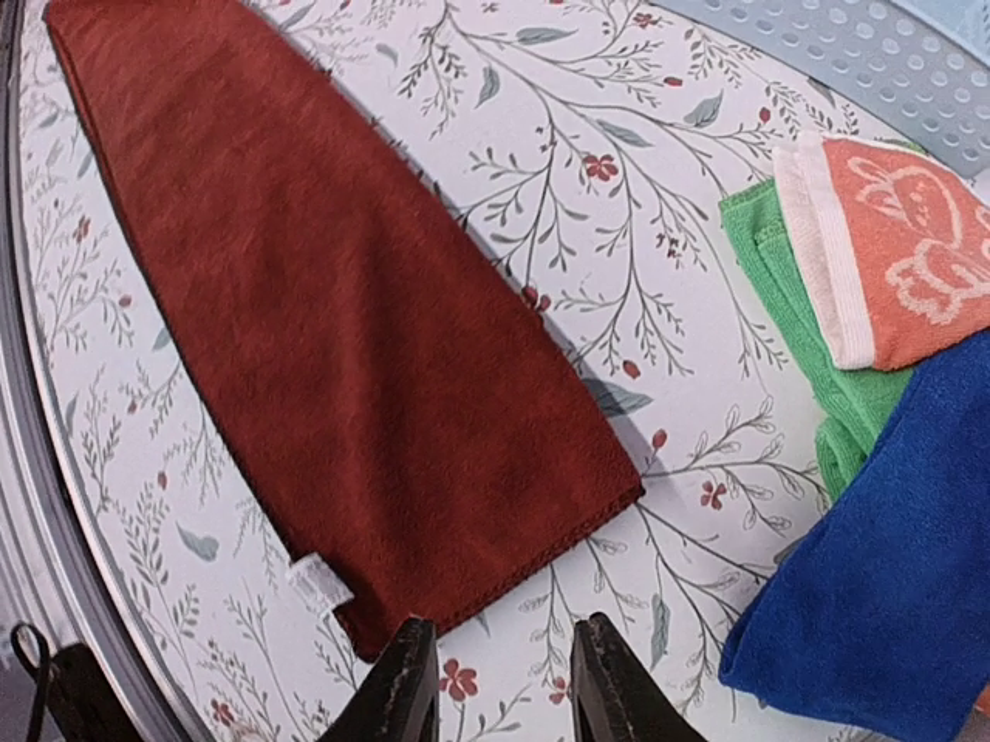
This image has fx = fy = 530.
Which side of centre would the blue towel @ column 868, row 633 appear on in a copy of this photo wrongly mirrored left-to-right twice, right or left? right
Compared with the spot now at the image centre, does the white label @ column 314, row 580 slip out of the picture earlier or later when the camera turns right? earlier
